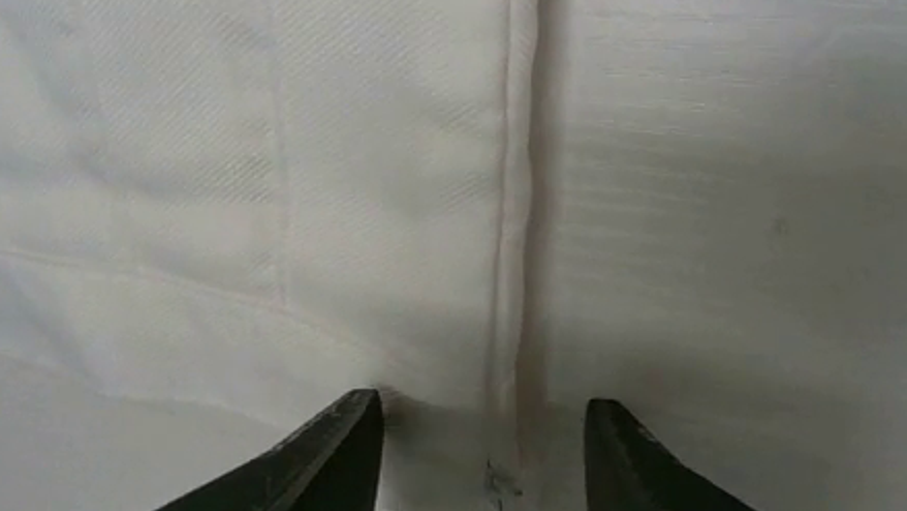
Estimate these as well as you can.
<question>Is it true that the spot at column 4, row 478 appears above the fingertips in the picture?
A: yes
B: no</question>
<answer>B: no</answer>
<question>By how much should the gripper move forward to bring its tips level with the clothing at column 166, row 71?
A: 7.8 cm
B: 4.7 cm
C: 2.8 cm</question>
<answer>B: 4.7 cm</answer>
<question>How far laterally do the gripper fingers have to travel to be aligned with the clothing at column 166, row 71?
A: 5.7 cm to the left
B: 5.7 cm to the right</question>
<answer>A: 5.7 cm to the left</answer>
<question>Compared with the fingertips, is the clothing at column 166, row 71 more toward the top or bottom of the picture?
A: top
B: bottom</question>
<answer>A: top</answer>
